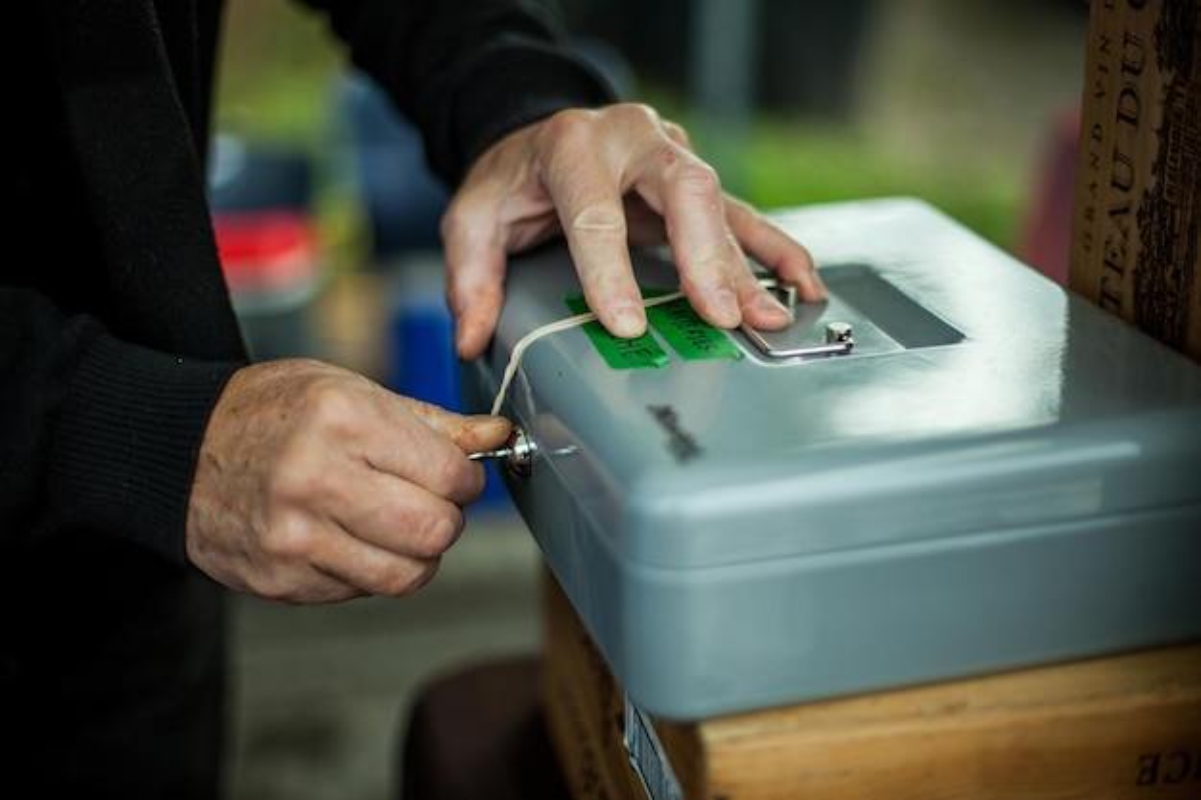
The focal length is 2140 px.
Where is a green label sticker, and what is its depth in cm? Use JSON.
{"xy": [618, 346], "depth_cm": 81.4}
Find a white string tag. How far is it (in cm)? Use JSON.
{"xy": [551, 330], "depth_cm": 83.6}
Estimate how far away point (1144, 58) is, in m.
0.82
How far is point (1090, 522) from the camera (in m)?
0.73
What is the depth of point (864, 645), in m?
0.73
